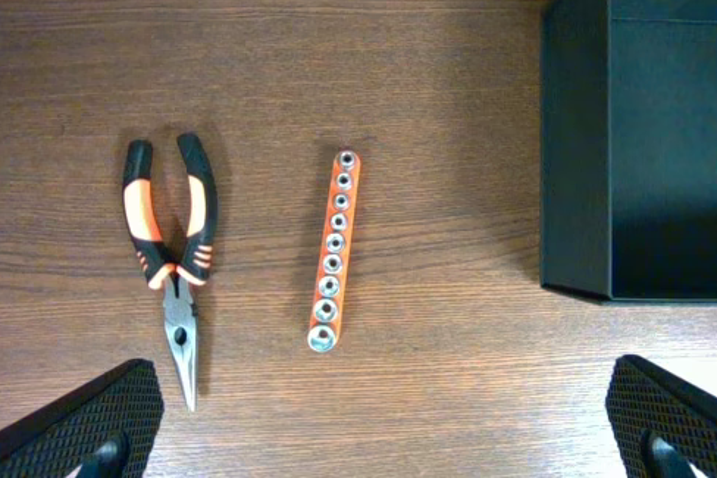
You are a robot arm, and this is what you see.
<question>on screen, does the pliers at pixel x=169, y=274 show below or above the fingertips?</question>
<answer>above</answer>
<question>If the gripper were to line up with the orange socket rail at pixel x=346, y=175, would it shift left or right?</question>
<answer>left</answer>
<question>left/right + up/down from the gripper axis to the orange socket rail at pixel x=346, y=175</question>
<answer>25 mm left and 34 mm down</answer>
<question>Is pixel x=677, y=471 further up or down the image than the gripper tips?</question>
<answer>down</answer>
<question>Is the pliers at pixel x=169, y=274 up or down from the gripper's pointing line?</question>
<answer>down</answer>
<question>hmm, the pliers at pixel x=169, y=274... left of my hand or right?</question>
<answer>left</answer>
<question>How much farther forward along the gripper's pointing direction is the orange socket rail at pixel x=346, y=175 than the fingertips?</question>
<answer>about 198 mm</answer>
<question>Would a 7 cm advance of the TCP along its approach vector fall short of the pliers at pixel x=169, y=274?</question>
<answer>yes</answer>
